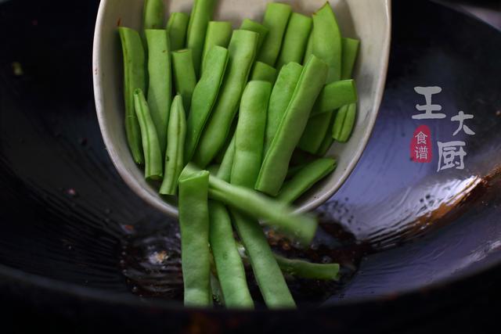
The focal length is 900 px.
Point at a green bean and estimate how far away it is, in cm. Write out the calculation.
Position in the image: (291, 126)
Endpoints: (264, 192), (319, 60)
Apparent size = sqrt((319 - 264)**2 + (192 - 60)**2) = 143 px
Real size ~ 6.5 cm
Distance from the camera = focal length * real size / apparent size = 900 * 6.5 / 143 = 40.9 cm
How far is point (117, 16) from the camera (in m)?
0.44
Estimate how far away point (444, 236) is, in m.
0.44
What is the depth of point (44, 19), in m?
0.52
